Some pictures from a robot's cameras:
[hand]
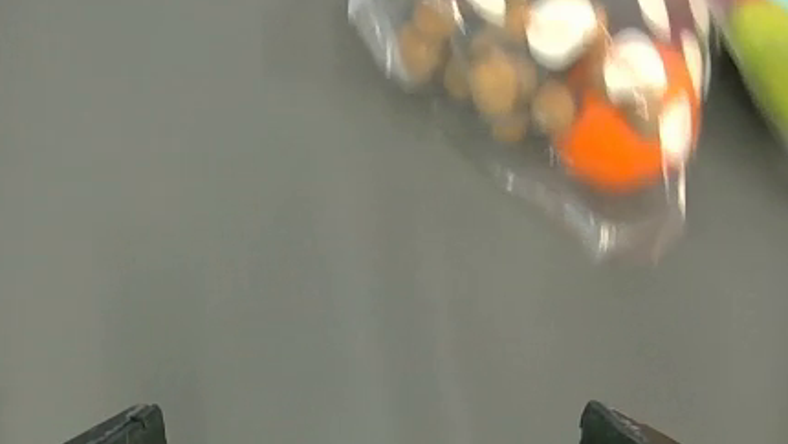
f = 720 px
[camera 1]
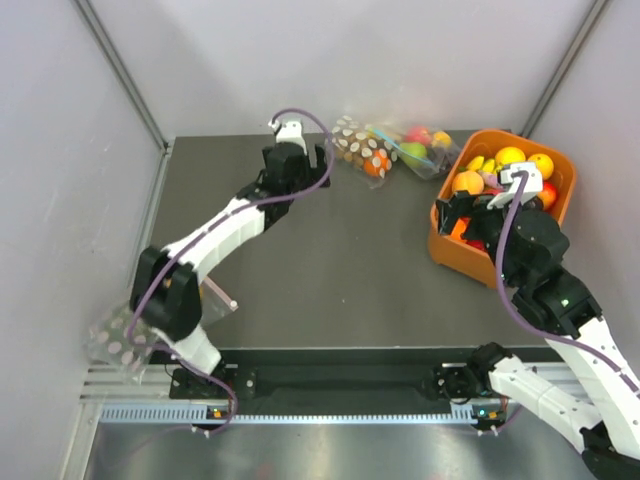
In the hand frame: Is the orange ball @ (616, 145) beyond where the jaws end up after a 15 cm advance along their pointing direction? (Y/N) Y.
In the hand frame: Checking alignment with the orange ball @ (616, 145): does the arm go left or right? right
